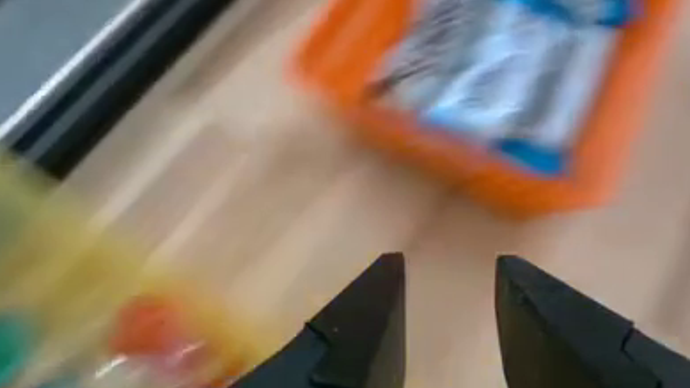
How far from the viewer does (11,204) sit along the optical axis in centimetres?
20.6

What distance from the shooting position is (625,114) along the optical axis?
0.19m

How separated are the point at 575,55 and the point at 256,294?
0.510 ft

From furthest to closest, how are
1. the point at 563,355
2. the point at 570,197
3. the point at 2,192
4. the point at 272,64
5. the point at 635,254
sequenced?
the point at 272,64 > the point at 635,254 > the point at 2,192 > the point at 570,197 > the point at 563,355

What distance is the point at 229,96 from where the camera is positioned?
258 mm

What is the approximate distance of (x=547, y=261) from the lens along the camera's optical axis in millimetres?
220

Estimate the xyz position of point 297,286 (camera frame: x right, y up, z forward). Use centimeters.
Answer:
(-1.8, -3.5, 22.3)

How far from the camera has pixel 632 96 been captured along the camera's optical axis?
188mm

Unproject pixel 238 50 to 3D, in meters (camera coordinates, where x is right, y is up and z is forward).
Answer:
(-0.048, 0.066, 0.266)

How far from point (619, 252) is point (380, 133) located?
0.352 ft

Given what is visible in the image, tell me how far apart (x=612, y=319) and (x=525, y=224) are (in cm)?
15.6

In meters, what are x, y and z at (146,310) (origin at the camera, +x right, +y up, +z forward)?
(-0.072, -0.043, 0.218)

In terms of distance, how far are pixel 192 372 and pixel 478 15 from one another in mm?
176

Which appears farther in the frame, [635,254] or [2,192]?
[635,254]

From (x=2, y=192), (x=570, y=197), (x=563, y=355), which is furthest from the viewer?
(x=2, y=192)

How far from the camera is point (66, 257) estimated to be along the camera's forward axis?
232mm

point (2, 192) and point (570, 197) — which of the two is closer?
point (570, 197)

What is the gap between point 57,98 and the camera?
242 mm

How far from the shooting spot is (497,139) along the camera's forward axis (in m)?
0.21

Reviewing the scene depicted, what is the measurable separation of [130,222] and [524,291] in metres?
0.19

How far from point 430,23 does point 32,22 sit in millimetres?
1251

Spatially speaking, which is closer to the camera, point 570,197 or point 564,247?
point 570,197

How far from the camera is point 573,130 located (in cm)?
21.4
